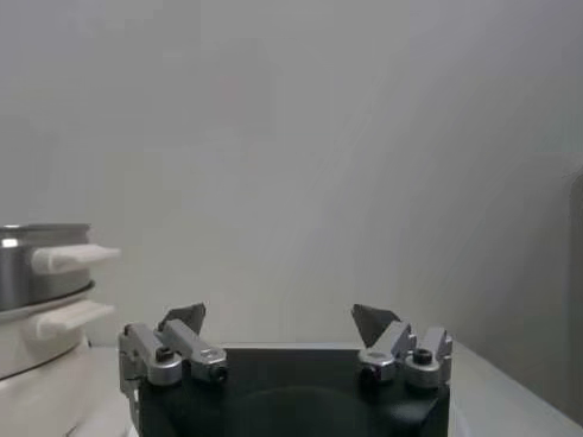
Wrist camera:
Q1. does the point at <197, 409> sit closer to the lens than the point at <179, 184> does
Reply YES or NO.
A1. YES.

Q2. From this vantage point, how far off is the point at <132, 276>? Tell me briefly.
A2. The depth is 69.1 centimeters.

Q3. Find the depth of the point at <525, 246>. Tell me briefly.
A3. Maybe 73.4 centimeters.

Q4. How far back from the lens is the point at <285, 192>? Tell me briefly.
A4. 70.2 centimeters from the camera.

Q5. is the point at <407, 228> closer than 91 centimeters to the camera
Reply YES or NO.
A5. YES.

